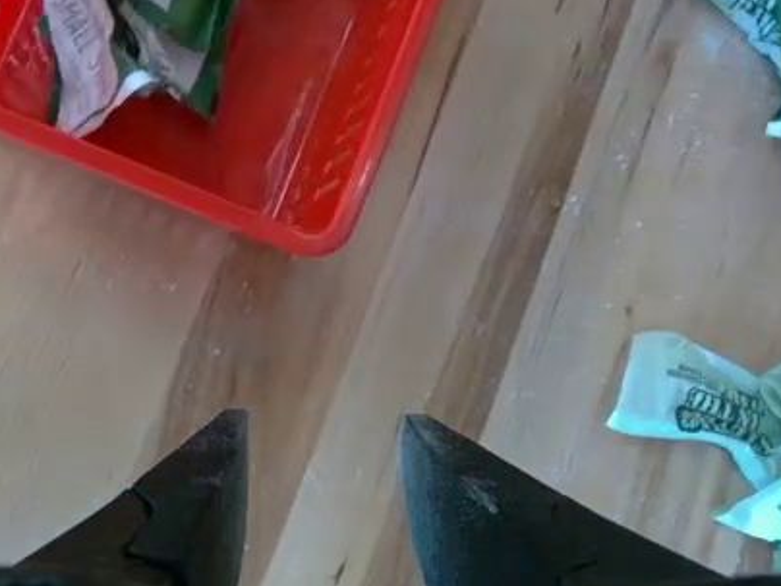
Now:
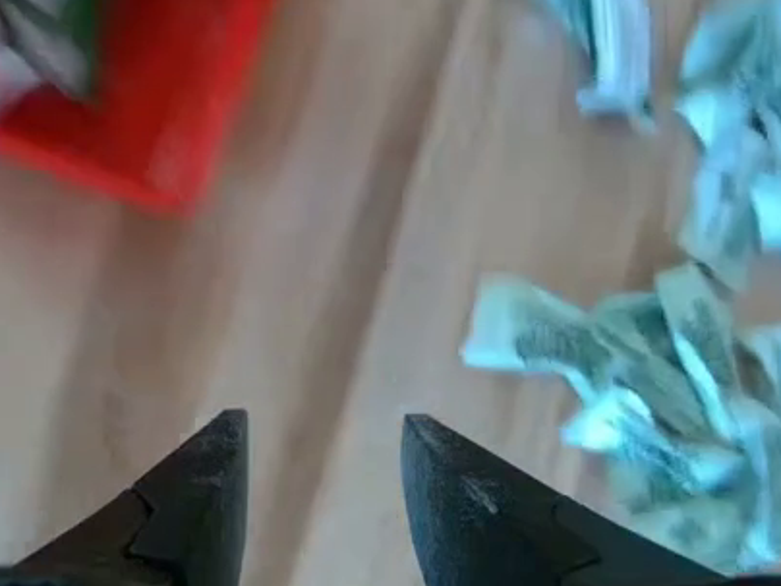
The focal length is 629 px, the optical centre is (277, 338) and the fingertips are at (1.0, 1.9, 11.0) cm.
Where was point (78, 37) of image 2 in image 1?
[200, 43]
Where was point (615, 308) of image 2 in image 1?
out of view
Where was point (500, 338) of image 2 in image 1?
[653, 403]
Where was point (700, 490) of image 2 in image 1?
out of view
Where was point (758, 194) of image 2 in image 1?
out of view
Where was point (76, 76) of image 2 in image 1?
[197, 87]
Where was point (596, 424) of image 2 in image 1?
[767, 510]
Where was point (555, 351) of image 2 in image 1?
[718, 420]
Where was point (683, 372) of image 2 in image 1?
out of view
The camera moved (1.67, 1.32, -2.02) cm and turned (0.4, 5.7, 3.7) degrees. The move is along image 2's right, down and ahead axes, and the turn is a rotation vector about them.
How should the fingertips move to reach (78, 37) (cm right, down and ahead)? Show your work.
In image 1: (200, 43)
Lens distortion: small
Corrected for the turn = (200, 43) rotated by (-0.4, -5.7, -3.7) degrees = (117, 51)
Disparity in x = 117 − 78 = 39 px
Pixels from centre = 117 − 277 = -160 px
Depth = (focal length × move right − pixels from centre × move ahead) ÷ disparity = (629 × 1.67 − (-160) × (-2.02)) ÷ 39 = (1050.43 − 323.2) ÷ 39 = 727.23 ÷ 39 = 18.6 cm
Right of the camera = (x − centre x) × depth ÷ focal length = (78 − 277) × 18.6 ÷ 629 = -5.9 cm
Down from the camera = (y − centre y) × depth ÷ focal length = (37 − 338) × 18.6 ÷ 629 = -8.9 cm
Offset = (right, down, depth) − fingertips = (-5.9, -8.9, 18.6) − (1.0, 1.9, 11.0) = (-6.9, -10.8, 7.6) cm
Would the fingertips close on that exact spot? no
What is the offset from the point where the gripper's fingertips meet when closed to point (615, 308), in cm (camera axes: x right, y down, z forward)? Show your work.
In image 1: out of view, so can't triangulate
Depth by eye ≈ 21.7 cm
Right of the camera = (x − centre x) × depth ÷ focal length = (615 − 277) × 21.7 ÷ 629 = 11.7 cm
Down from the camera = (y − centre y) × depth ÷ focal length = (308 − 338) × 21.7 ÷ 629 = -1.0 cm
Offset = (right, down, depth) − fingertips = (11.7, -1.0, 21.7) − (1.0, 1.9, 11.0) = (10.7, -2.9, 10.7) cm
Would the fingertips close on that exact spot? no
